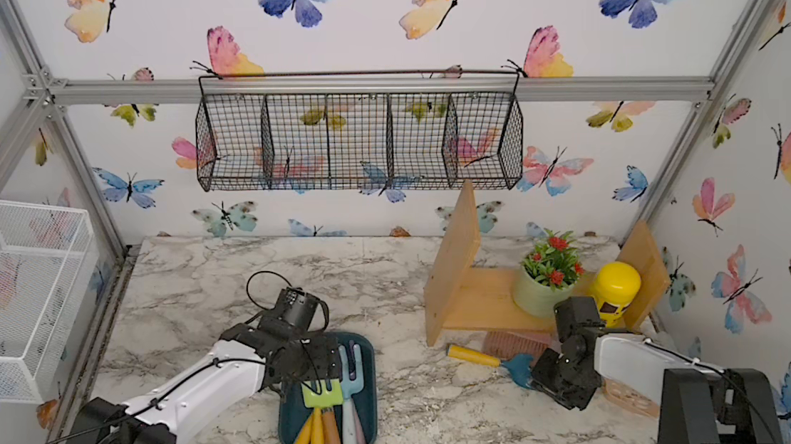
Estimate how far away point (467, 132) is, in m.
1.001
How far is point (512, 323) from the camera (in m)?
1.011
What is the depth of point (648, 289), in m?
0.918
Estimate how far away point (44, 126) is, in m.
0.978
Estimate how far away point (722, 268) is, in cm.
95.9
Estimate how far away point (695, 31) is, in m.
0.902
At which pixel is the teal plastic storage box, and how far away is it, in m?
(293, 411), 0.958 m
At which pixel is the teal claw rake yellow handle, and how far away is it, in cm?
(317, 420), 92.0 cm
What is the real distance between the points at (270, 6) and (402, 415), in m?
0.730
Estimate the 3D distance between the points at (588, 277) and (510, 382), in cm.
23.7
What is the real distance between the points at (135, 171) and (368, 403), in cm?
67.5
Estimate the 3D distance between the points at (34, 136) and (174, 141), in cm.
24.0
